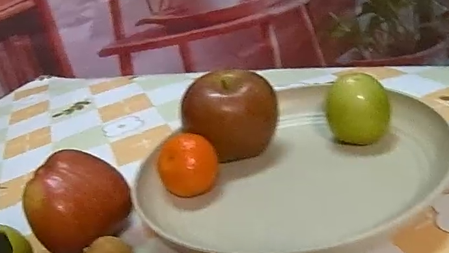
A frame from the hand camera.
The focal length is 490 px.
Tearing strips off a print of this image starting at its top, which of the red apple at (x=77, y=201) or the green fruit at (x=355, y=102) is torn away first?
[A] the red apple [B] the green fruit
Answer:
[B] the green fruit
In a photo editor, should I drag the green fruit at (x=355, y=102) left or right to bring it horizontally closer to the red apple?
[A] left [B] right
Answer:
[A] left
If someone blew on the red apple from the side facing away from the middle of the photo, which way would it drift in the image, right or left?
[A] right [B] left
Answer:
[A] right
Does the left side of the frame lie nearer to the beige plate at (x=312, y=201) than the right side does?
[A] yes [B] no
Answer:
[B] no
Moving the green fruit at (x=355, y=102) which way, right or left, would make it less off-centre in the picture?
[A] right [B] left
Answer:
[B] left
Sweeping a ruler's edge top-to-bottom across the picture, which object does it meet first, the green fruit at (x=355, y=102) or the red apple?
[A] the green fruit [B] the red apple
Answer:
[A] the green fruit
